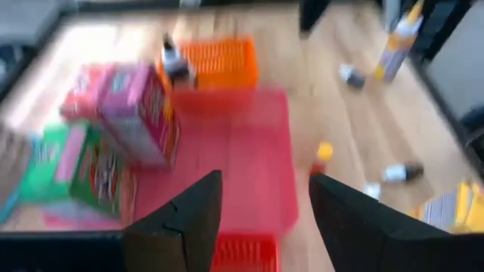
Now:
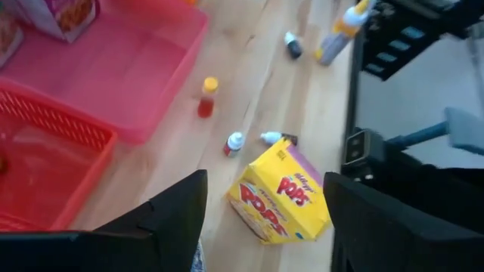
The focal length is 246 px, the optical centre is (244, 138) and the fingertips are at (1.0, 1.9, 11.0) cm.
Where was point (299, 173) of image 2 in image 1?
out of view
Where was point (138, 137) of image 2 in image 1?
[286, 230]
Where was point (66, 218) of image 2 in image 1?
out of view
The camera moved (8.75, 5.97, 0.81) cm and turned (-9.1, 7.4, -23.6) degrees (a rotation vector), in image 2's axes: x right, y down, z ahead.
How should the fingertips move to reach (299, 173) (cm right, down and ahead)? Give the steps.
Same point in image 1: out of view, so can't triangulate
Depth by eye ≈ 18.3 cm
Right of the camera = (x - centre x) * depth / focal length = (299 - 244) * 18.3 / 246 = 4.1 cm
Down from the camera = (y - centre y) * depth / focal length = (173 - 138) * 18.3 / 246 = 2.6 cm
Offset = (right, down, depth) - fingertips = (4.1, 2.6, 18.3) - (1.0, 1.9, 11.0) = (3.1, 0.7, 7.3) cm
Between the fingers? no
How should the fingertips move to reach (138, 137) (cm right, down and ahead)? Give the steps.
Same point in image 1: (286, 230)
Lens distortion: small
Without the rotation = (286, 230) rotated by (9.1, -7.4, 23.6) degrees = (223, 191)
Disparity in x = 223 - 138 = 85 px
Pixels from centre = 223 - 244 = -21 px
Depth = (focal length * move right - pixels from centre * move ahead) / disparity = (246 * 8.75 - (-21) * 0.81) / 85 = (2152.5 - (-17.01)) / 85 = 2169.51 / 85 = 25.5 cm
Right of the camera = (x - centre x) * depth / focal length = (138 - 244) * 25.5 / 246 = -11.0 cm
Down from the camera = (y - centre y) * depth / focal length = (137 - 138) * 25.5 / 246 = -0.1 cm
Offset = (right, down, depth) - fingertips = (-11.0, -0.1, 25.5) - (1.0, 1.9, 11.0) = (-12.0, -2.0, 14.5) cm
Between the fingers? no
